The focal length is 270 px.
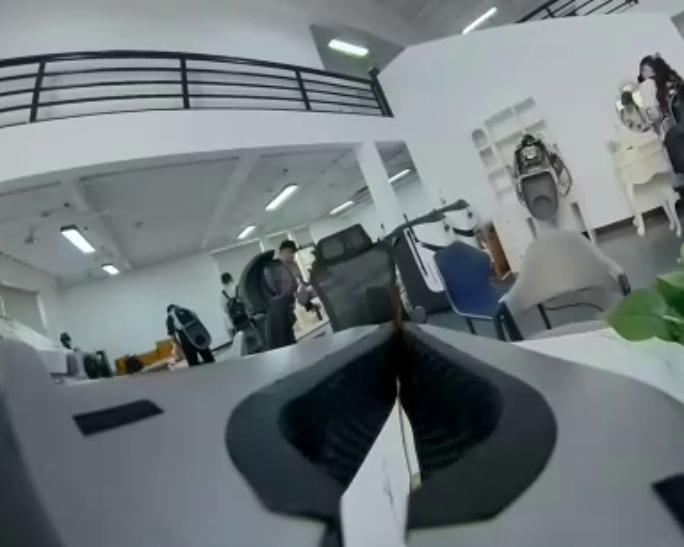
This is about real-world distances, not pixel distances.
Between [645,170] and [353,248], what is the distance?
282.7cm

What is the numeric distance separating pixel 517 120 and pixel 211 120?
331.2 cm

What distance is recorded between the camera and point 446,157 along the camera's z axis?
3214mm

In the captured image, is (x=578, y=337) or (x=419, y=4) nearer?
(x=578, y=337)

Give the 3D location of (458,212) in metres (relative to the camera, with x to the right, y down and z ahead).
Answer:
(1.404, -0.695, 2.993)

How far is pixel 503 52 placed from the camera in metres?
2.075

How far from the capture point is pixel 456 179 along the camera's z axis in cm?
319.1

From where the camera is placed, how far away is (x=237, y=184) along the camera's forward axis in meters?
3.581

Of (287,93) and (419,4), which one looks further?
(419,4)

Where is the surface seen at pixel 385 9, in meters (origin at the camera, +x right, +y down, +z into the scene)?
(0.684, -5.789, 4.113)

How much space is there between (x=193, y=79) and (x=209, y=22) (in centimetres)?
105.3

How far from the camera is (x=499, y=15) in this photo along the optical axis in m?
3.955

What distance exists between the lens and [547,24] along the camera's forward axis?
1.566 meters

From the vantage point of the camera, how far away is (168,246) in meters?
5.571

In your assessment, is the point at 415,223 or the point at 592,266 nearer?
the point at 592,266

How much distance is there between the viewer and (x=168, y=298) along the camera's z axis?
630.4 centimetres

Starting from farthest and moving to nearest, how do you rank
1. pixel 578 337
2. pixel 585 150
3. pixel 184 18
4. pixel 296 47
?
pixel 296 47
pixel 184 18
pixel 585 150
pixel 578 337

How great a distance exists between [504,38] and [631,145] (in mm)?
1973

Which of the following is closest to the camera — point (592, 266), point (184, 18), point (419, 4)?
point (592, 266)

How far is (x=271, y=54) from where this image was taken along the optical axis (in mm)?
2941

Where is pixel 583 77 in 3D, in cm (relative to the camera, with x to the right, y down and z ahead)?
(249.1, -193.2, 157.4)

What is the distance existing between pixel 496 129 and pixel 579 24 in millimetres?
1641

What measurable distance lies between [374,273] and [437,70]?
126.45 inches
